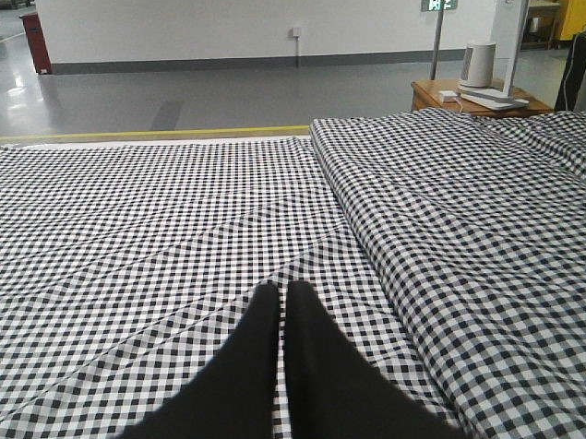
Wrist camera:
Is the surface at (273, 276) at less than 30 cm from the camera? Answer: no
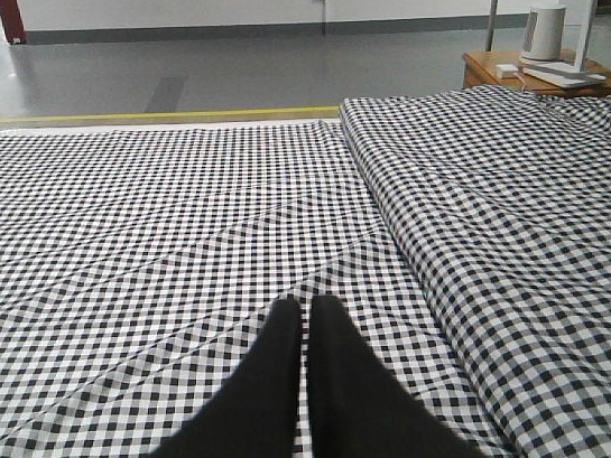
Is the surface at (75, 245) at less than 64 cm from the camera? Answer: no
